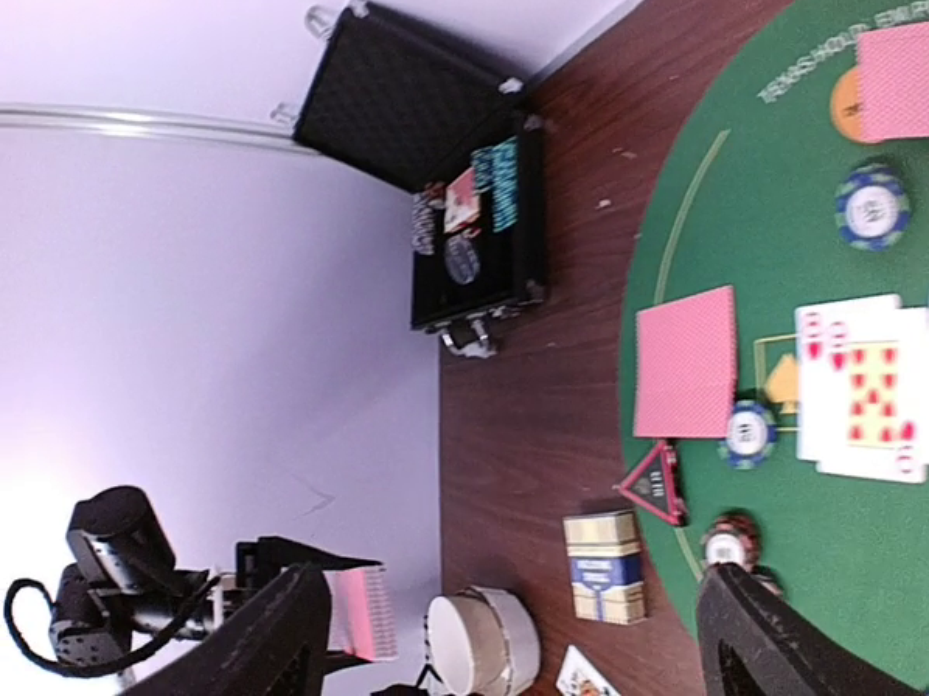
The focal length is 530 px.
### how far in front of the tool tip is the pink card at pixel (685, 386), along the approach
I need it in cm. Digits only.
23.1

### teleop check: sideways distance from claw to the pink card at pixel (685, 386) (cm)? Digits only. Positive means left.
-11.9

